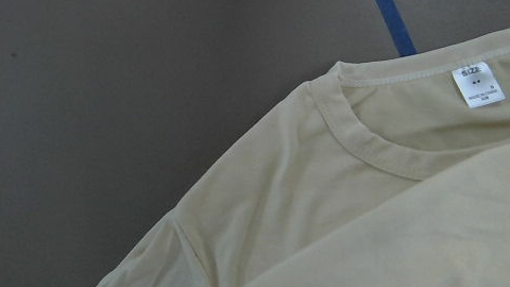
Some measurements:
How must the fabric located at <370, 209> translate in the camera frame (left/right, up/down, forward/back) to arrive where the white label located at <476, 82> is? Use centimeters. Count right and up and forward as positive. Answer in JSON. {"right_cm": 6.6, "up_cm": 7.5, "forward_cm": 0.6}
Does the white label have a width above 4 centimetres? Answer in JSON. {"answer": false}
